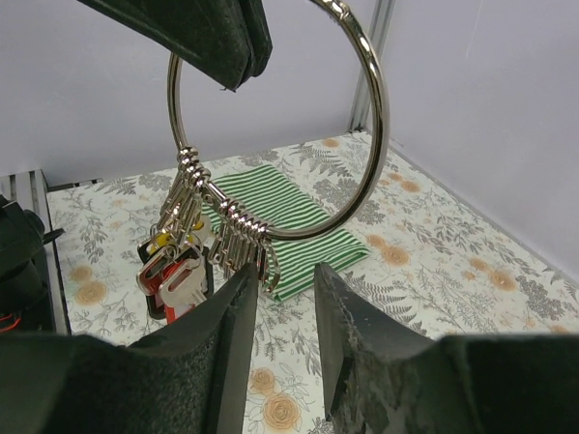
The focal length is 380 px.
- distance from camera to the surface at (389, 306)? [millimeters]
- Approximately 530 millimeters
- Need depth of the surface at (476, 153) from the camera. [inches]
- Approximately 29.0 inches
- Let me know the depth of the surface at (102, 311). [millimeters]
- Approximately 473 millimeters
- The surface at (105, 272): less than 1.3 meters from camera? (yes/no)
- Yes
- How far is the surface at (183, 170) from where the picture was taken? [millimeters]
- Approximately 148 millimeters
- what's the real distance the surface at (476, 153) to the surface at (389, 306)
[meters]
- Approximately 0.395 meters
